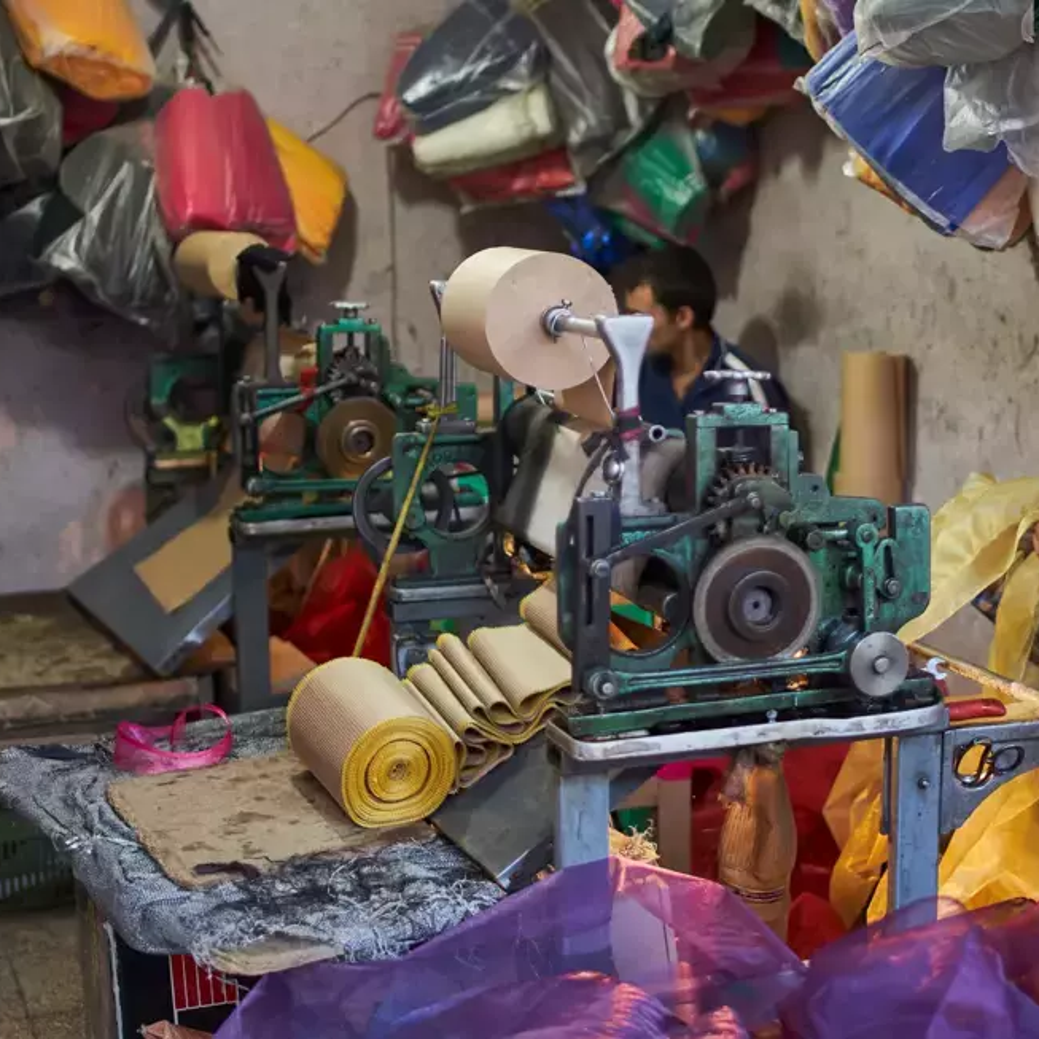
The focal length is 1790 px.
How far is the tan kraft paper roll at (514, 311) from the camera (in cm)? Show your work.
Edges: (439, 312), (618, 312)
True size ~ 22.4 cm
Apparent size = 618 - 439 = 179 px
Depth = focal length * true size / apparent size = 1790 * 22.4 / 179 = 224.0 cm
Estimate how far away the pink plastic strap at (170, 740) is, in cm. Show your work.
Edges: (112, 756), (232, 728)
True size ~ 17.8 cm
Apparent size = sqrt((232 - 112)**2 + (756 - 728)**2) = 123 px
Depth = focal length * true size / apparent size = 1790 * 17.8 / 123 = 259.0 cm
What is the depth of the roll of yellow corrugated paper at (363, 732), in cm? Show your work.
Edges: (310, 671), (432, 812)
True size ~ 23.8 cm
Apparent size = sqrt((432 - 310)**2 + (812 - 671)**2) = 186 px
Depth = focal length * true size / apparent size = 1790 * 23.8 / 186 = 229.0 cm
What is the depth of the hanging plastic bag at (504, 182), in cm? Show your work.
Edges: (457, 199), (572, 167)
True size ~ 32.7 cm
Apparent size = sqrt((572 - 457)**2 + (199 - 167)**2) = 119 px
Depth = focal length * true size / apparent size = 1790 * 32.7 / 119 = 491.9 cm
